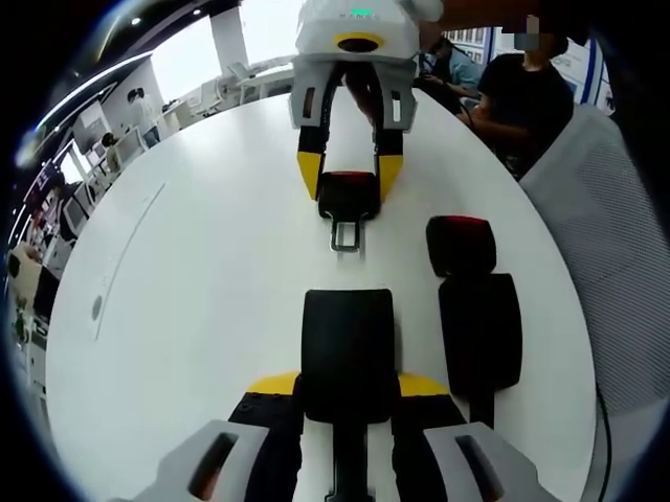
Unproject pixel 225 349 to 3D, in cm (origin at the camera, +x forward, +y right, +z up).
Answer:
(14.0, -8.8, -6.2)

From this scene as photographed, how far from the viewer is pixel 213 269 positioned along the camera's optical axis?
0.176m

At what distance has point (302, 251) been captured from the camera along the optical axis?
180mm

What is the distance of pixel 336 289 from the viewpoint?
16.2cm

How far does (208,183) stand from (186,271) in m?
0.145

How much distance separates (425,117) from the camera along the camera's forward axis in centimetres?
33.1

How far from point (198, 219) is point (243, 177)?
79 mm

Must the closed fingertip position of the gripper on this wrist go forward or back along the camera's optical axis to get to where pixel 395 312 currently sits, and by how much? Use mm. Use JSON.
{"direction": "forward", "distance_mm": 34}

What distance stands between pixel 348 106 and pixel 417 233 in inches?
14.21

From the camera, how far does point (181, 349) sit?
138mm

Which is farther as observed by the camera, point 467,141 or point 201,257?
point 467,141

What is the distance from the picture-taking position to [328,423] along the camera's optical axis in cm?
9.4

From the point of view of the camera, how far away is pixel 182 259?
18.5cm

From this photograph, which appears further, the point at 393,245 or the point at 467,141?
the point at 467,141

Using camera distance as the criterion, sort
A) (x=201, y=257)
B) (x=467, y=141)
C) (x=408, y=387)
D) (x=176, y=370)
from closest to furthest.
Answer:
(x=408, y=387) → (x=176, y=370) → (x=201, y=257) → (x=467, y=141)

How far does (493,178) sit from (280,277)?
285 mm

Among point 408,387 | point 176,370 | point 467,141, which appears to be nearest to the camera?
point 408,387

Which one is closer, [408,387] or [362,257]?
[408,387]

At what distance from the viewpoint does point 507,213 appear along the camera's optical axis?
19.6 cm

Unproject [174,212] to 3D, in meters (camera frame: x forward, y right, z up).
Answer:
(0.228, -0.229, 0.073)

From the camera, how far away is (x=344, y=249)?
0.577 ft

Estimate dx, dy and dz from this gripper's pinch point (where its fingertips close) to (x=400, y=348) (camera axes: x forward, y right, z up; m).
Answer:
(0.021, 0.033, 0.004)

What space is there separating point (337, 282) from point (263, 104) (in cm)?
58.9

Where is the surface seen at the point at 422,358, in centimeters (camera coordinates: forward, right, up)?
(13.2, 5.2, -6.1)

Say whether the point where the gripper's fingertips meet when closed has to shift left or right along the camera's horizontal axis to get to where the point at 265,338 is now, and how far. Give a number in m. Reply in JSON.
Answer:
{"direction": "left", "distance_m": 0.059}

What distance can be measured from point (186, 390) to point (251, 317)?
0.284 ft

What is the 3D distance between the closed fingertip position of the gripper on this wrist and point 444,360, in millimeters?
66
